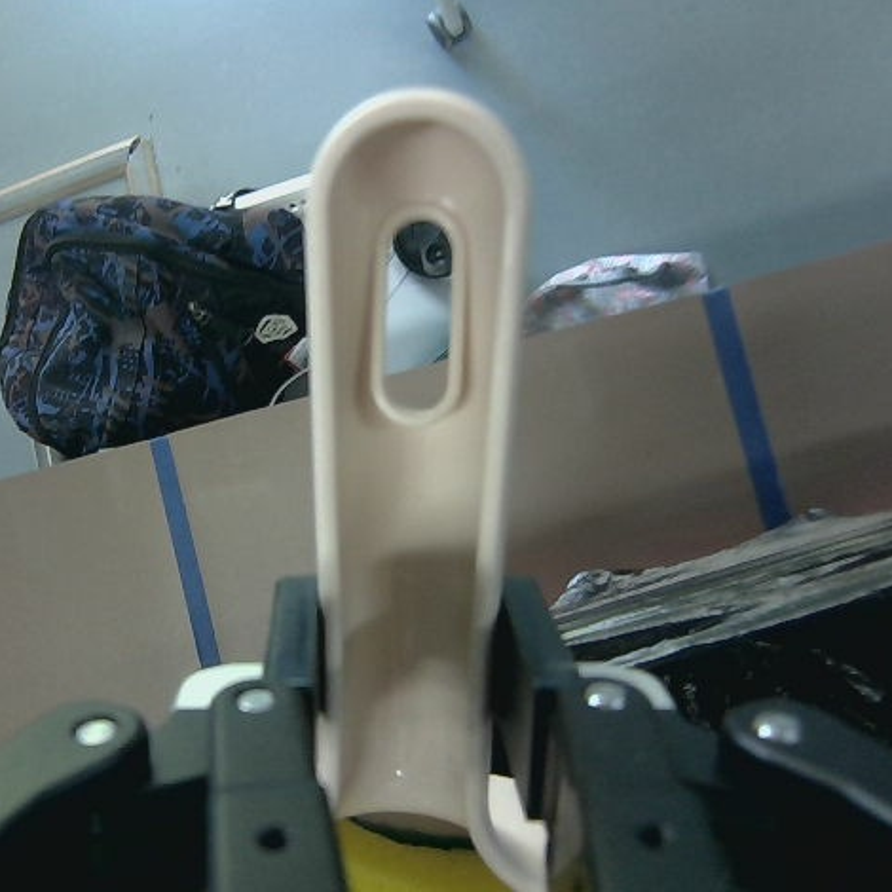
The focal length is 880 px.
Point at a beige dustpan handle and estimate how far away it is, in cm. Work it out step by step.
Pixel: (408, 483)
Endpoints: (315, 469), (504, 477)
Span in pixels = sqrt((504 - 315)^2 + (477 - 469)^2) = 189 px
True span: about 3.0 cm
Depth = focal length * true span / span in pixels = 880 * 3.0 / 189 = 14.0 cm
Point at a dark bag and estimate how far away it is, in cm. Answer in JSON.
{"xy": [154, 312], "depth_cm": 102.6}
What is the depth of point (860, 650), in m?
0.304
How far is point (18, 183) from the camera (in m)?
1.461
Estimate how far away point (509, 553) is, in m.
0.349
